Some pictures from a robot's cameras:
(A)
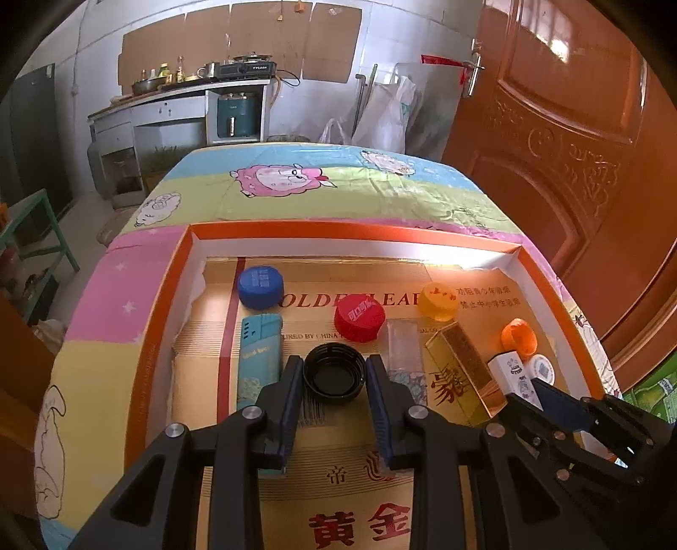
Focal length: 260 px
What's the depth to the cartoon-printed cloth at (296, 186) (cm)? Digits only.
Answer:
28.2
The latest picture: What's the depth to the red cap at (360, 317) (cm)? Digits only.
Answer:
14.6
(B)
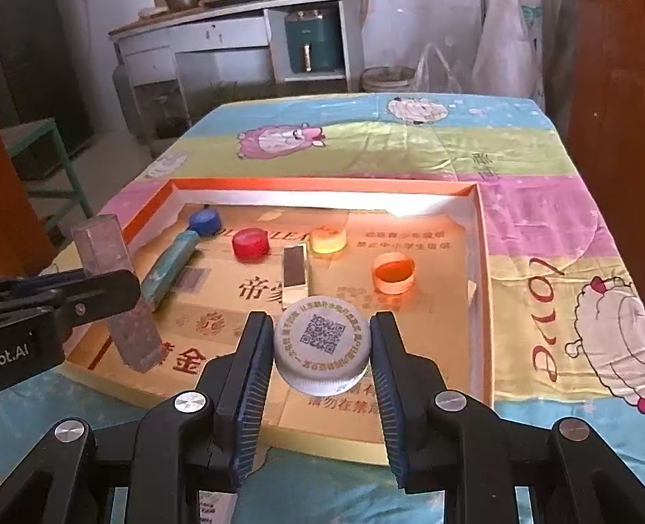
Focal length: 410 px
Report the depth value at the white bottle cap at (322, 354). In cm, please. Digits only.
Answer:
11.6
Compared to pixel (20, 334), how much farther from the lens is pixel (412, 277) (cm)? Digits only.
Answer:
17.6
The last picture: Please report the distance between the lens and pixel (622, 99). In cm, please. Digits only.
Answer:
59.9
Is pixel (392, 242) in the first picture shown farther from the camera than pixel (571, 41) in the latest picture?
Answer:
Nope
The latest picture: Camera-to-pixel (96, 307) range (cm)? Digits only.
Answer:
15.2
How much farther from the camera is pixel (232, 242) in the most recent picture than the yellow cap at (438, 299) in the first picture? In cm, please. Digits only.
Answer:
18.1
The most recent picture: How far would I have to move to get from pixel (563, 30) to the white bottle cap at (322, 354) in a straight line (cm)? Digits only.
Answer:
165.5
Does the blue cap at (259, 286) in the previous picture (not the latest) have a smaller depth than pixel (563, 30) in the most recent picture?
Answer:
Yep
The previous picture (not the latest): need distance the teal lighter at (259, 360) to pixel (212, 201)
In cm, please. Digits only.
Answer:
20.7
